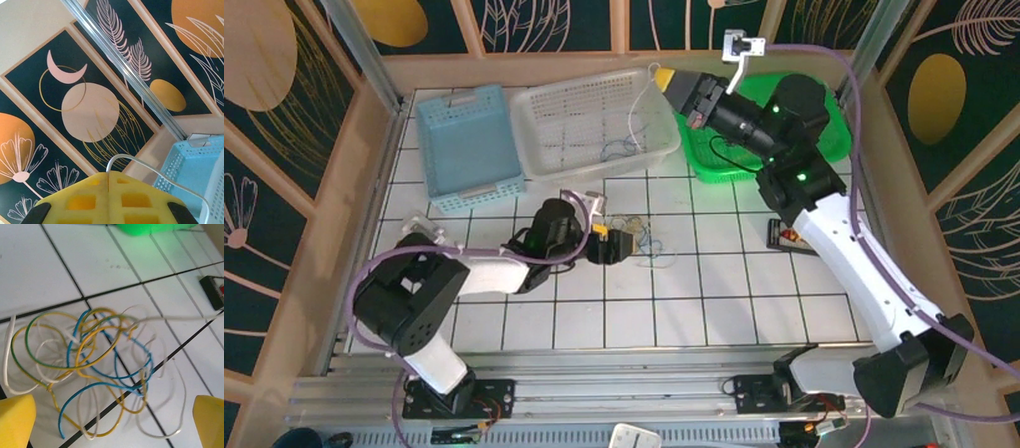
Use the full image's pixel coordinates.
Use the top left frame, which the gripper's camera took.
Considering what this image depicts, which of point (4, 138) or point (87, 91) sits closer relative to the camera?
point (4, 138)

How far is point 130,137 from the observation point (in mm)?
856

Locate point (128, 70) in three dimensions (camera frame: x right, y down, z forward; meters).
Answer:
(0.071, -0.184, 0.842)

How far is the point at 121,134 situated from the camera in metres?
0.840

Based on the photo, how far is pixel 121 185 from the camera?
0.076 metres

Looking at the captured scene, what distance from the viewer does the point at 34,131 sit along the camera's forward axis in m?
0.702

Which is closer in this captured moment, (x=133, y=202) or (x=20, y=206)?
(x=133, y=202)

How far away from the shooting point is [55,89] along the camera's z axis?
0.741 m

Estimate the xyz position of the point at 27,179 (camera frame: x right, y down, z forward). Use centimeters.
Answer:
(-31.7, 25.3, 68.4)

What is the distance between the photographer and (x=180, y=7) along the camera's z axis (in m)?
0.494

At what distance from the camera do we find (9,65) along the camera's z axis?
26.67 inches

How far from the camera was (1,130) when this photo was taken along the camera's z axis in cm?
65.7

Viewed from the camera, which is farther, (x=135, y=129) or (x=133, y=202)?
(x=135, y=129)

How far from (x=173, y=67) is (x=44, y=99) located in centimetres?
49.3

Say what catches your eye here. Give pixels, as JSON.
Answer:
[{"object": "thin white wire", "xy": [146, 164]}]

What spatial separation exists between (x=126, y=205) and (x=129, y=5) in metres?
0.652

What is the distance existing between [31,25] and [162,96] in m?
0.612

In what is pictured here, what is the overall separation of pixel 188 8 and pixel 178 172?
56.0 centimetres
